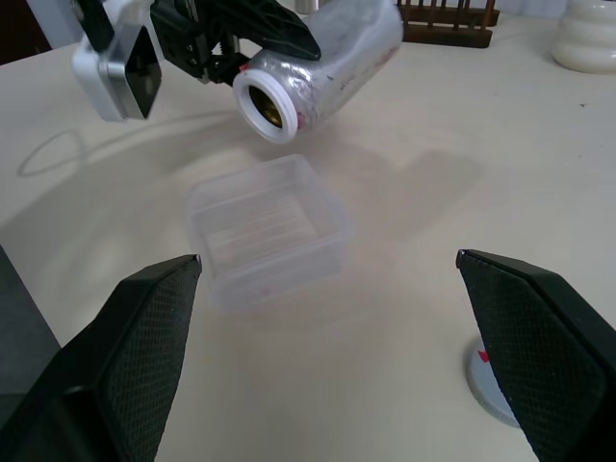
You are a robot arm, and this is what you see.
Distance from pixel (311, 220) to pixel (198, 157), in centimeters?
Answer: 15.5 centimeters
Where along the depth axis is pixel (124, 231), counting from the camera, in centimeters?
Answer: 32.9 centimeters
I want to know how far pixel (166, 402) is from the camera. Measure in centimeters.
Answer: 7.6 centimeters
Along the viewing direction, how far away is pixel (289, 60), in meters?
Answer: 0.236 meters
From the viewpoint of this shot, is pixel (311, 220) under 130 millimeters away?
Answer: No
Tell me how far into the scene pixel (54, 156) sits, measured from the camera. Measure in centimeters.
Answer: 42.3 centimeters
